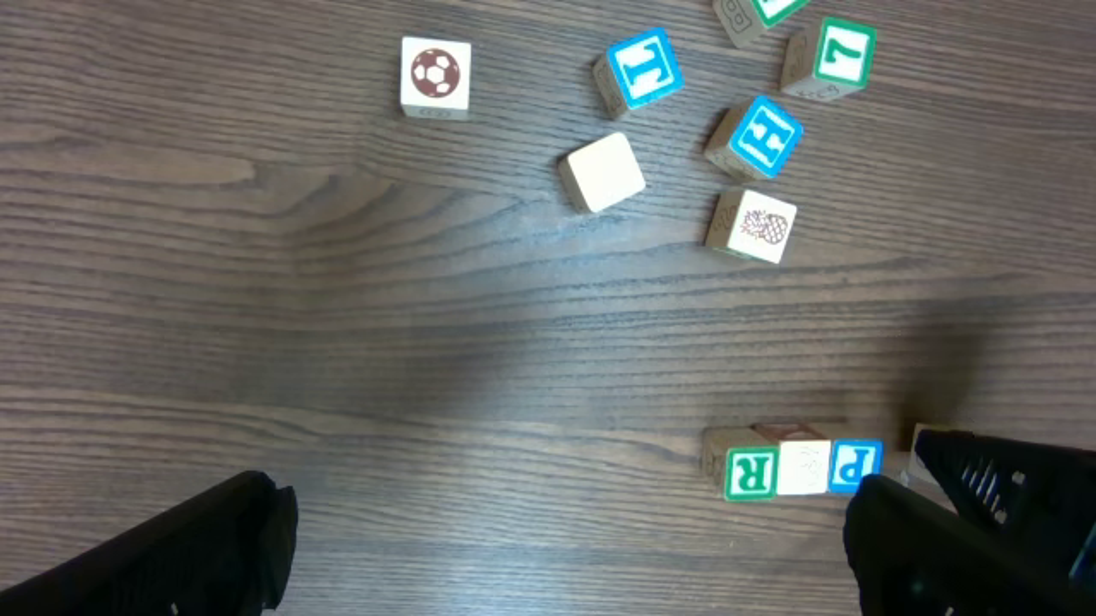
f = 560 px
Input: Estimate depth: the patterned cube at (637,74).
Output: 26.1 centimeters
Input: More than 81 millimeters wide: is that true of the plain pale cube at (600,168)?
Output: No
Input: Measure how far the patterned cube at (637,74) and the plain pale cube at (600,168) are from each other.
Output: 4.7 centimeters
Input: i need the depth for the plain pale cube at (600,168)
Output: 26.4 centimeters
